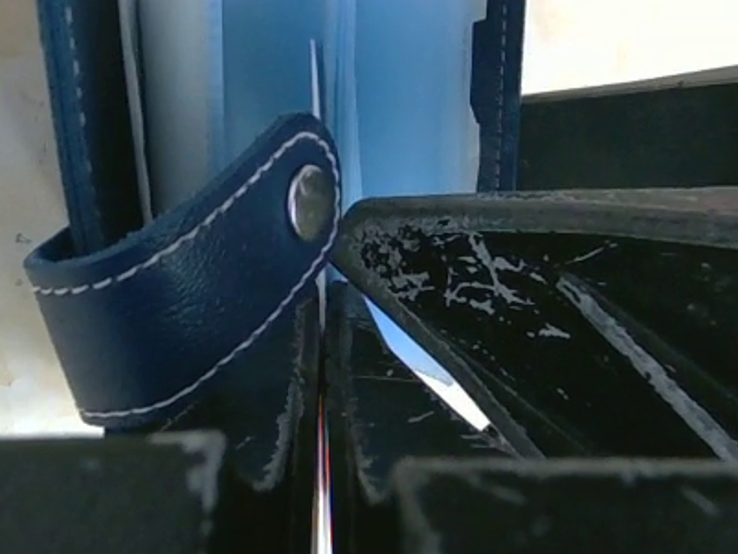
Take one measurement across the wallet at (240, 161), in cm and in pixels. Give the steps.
Real size ≈ 8.4 cm
Endpoints: (60, 161), (517, 163)
Size in the image = √((517 - 60)² + (163 - 161)²) = 457 px
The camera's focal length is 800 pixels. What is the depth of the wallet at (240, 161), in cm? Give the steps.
Distance = focal length · real size / size in the image = 800 · 8.4 / 457 = 14.7 cm
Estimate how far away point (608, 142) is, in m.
0.16
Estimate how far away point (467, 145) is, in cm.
15.2
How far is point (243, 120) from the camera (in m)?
0.14
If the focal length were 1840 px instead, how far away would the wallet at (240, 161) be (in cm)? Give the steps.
Distance = focal length · real size / size in the image = 1840 · 8.4 / 457 = 33.8 cm
